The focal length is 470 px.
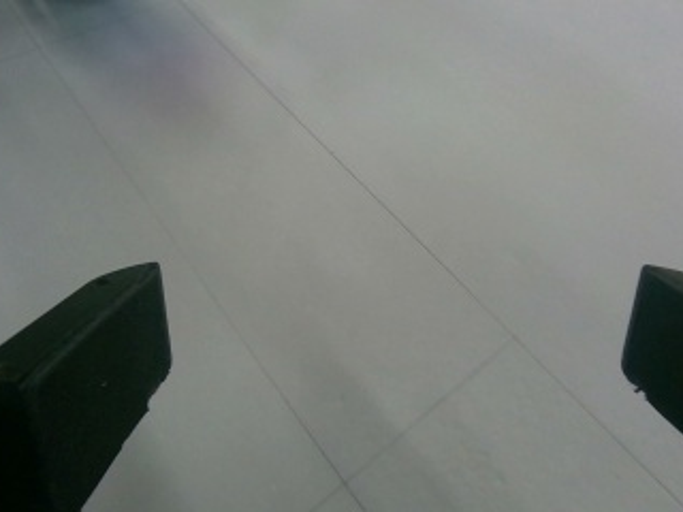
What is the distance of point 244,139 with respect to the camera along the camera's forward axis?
252 mm

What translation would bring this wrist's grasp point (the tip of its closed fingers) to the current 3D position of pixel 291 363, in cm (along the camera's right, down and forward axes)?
(-3.2, 3.8, 7.8)

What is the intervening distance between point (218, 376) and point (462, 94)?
0.208 metres

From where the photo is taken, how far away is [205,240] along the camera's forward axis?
0.219 meters

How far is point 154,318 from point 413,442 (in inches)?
4.88

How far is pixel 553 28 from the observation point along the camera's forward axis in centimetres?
31.1

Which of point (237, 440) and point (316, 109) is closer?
point (237, 440)

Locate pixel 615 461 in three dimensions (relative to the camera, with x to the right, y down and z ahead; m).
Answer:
(0.104, 0.078, 0.173)

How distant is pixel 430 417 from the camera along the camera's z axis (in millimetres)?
181

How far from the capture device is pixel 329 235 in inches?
8.75

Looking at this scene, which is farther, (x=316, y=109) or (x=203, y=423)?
(x=316, y=109)

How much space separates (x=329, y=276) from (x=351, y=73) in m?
0.139

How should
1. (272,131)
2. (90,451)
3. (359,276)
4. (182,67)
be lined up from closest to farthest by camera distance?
(90,451), (359,276), (272,131), (182,67)

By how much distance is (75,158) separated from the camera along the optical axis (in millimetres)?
242

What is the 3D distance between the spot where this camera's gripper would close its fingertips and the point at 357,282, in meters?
0.098

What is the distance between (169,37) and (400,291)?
0.727 feet

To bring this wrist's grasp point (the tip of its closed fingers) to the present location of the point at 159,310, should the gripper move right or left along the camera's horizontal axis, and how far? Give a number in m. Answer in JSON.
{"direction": "left", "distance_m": 0.046}

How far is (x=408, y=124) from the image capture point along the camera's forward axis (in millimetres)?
260

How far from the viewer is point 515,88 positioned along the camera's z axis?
279 mm

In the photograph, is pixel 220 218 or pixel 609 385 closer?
pixel 609 385

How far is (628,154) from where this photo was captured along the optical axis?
0.831 ft

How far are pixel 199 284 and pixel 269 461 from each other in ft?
0.267

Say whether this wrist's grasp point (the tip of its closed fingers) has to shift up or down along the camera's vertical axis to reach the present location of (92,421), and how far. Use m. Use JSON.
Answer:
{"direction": "down", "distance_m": 0.018}

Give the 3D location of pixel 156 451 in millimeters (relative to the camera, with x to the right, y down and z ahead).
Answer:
(-68, 72, 173)

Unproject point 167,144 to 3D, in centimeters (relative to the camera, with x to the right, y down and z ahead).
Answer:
(-9.2, -6.0, 24.9)

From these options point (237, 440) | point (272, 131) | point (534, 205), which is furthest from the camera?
point (272, 131)

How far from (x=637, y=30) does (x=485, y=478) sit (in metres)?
0.315
